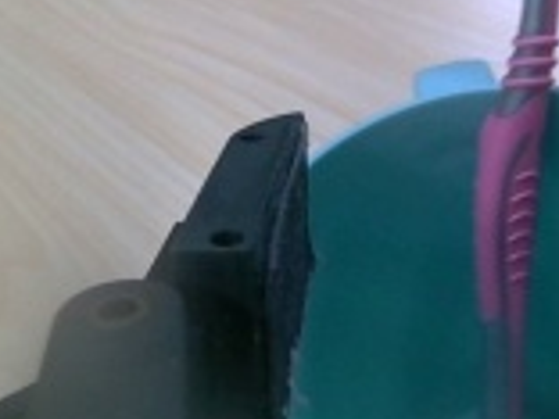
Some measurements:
The distance from the camera to the mug at (378, 216) is 14.8 centimetres.
Relative to the camera, the spot at (116, 195) sits at a depth of 30.2 centimetres.
The range from the camera to the toothbrush at (535, 1) is 12.0 centimetres.
Of the spot at (539, 288) and the spot at (503, 191), nearest the camera position is the spot at (503, 191).
Looking through the camera, the spot at (87, 155) is about 32.3 centimetres away.
The real-world distance between the toothbrush at (535, 1) and the mug at (378, 216) is approximately 5.0 centimetres.
Measured point to point, the spot at (539, 288) and the spot at (234, 388) are 10.1 centimetres apart.
